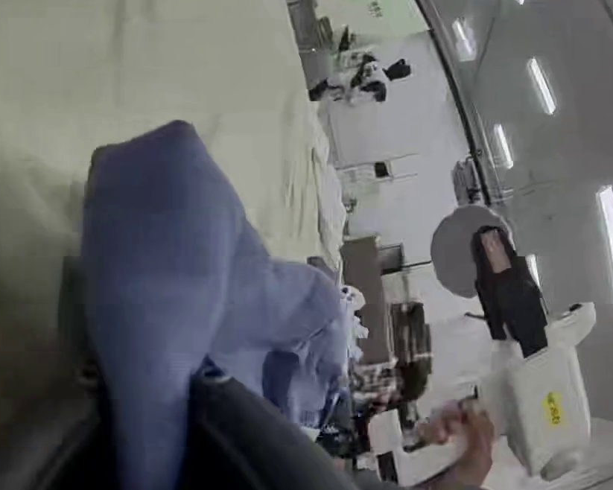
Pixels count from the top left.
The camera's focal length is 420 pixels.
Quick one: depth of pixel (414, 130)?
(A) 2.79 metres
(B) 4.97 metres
(B)

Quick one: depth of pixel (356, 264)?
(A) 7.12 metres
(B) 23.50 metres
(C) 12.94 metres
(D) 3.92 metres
(D)

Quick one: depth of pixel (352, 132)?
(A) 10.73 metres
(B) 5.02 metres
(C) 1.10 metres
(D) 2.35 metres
(B)

